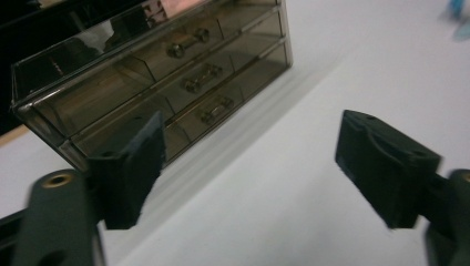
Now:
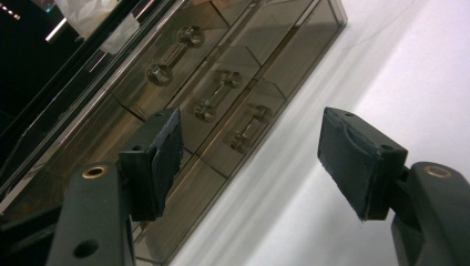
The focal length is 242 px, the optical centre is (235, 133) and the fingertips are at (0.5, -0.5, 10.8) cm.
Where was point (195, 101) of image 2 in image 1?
[188, 77]
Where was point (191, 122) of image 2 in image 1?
[179, 91]
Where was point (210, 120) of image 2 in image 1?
[195, 92]
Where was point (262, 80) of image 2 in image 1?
[233, 81]
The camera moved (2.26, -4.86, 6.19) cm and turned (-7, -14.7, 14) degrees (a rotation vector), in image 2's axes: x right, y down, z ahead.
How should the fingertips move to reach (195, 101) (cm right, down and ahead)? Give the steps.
Same point in image 1: (188, 77)
Lens distortion: small
With the camera's turn undone = (188, 77) rotated by (7, 14.7, -14) degrees = (234, 52)
Parallax in y = 52 - 101 = -49 px
Pixels from centre = 52 - 133 = -81 px
Depth = (focal length · move down - pixels from centre · move ahead) / parallax = (242 · (-4.86) - (-81) · 6.19) / (-49) = (-1176.12 - (-501.39)) / (-49) = -674.73 / (-49) = 13.8 cm
Right of the camera = (x - centre x) · depth / focal length = (195 - 235) · 13.8 / 242 = -2.3 cm
Down from the camera = (y - centre y) · depth / focal length = (101 - 133) · 13.8 / 242 = -1.8 cm
Offset = (right, down, depth) - fingertips = (-2.3, -1.8, 13.8) - (0.5, -0.5, 10.8) = (-2.8, -1.3, 3.0) cm
Between the fingers? no
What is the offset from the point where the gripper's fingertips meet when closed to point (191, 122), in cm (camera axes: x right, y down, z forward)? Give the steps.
Same point in image 1: (179, 91)
Lens distortion: small
With the camera's turn undone = (179, 91) rotated by (7, 14.7, -14) degrees = (229, 69)
Parallax in y = 69 - 122 = -53 px
Pixels from centre = 69 - 133 = -64 px
Depth = (focal length · move down - pixels from centre · move ahead) / parallax = (242 · (-4.86) - (-64) · 6.19) / (-53) = (-1176.12 - (-396.16)) / (-53) = -779.96 / (-53) = 14.7 cm
Right of the camera = (x - centre x) · depth / focal length = (191 - 235) · 14.7 / 242 = -2.7 cm
Down from the camera = (y - centre y) · depth / focal length = (122 - 133) · 14.7 / 242 = -0.7 cm
Offset = (right, down, depth) - fingertips = (-2.7, -0.7, 14.7) - (0.5, -0.5, 10.8) = (-3.2, -0.2, 3.9) cm
Between the fingers? no
